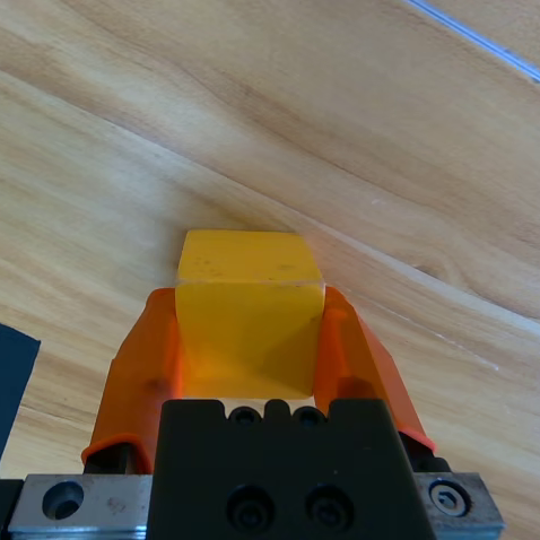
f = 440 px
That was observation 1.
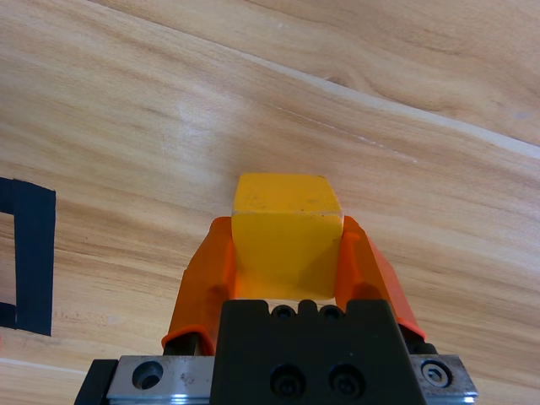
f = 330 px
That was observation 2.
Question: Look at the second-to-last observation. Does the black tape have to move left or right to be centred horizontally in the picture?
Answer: Right.

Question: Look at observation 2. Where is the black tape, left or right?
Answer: Left.

